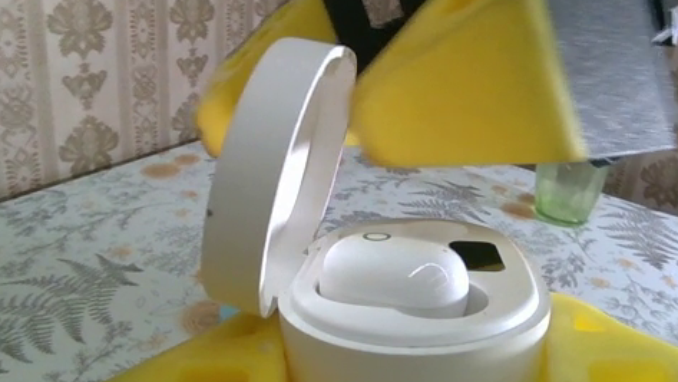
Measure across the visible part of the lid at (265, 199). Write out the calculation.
True span ≈ 3.6 cm
Endpoints: (231, 305), (318, 43)
Span in the image = √((318 - 231)² + (305 - 43)²) = 276 px
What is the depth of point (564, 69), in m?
0.10
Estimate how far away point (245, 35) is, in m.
0.77
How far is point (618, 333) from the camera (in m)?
0.07
